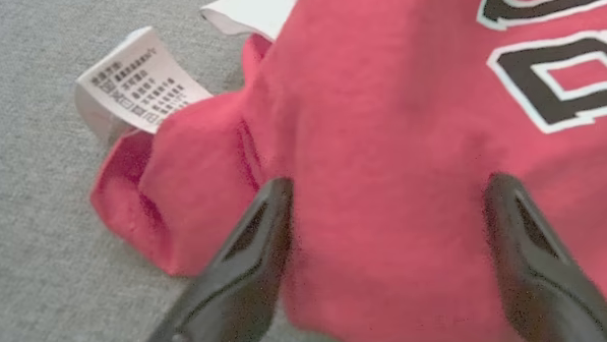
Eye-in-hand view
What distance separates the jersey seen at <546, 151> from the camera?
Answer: 0.104m.
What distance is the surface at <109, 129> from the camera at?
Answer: 0.140m.
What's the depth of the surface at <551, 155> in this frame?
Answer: 0.103m.
